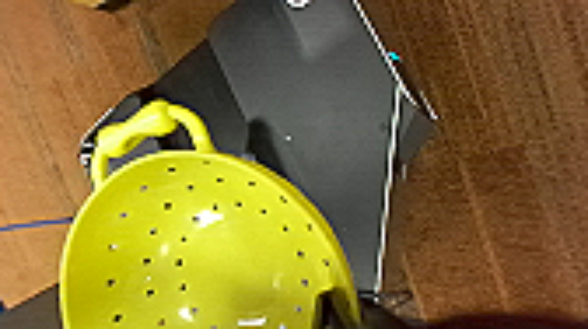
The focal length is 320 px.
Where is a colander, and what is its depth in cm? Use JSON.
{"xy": [204, 250], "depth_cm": 16.0}
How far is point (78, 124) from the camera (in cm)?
106.7
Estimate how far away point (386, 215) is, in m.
0.438
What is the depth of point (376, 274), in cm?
45.2
